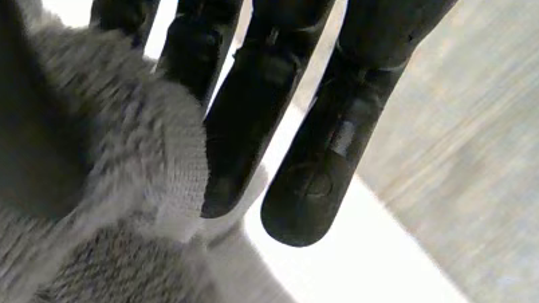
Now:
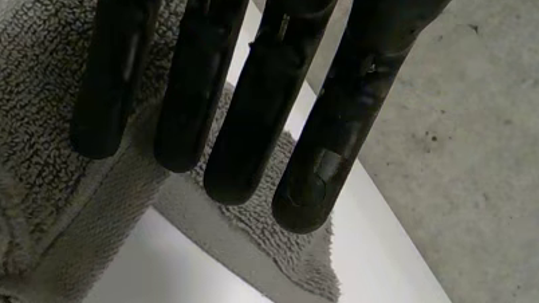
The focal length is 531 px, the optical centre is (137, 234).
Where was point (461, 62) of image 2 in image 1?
out of view
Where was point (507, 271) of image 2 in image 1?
out of view
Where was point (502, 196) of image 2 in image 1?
out of view
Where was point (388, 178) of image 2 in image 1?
out of view
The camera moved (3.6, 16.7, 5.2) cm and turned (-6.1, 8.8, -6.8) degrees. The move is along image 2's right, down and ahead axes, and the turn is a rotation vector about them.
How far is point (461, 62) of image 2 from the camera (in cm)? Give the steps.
Same point in image 1: out of view, so can't triangulate
Depth ≈ 55.3 cm
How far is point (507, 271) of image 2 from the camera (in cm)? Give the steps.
Same point in image 1: out of view, so can't triangulate
Depth ≈ 53.8 cm
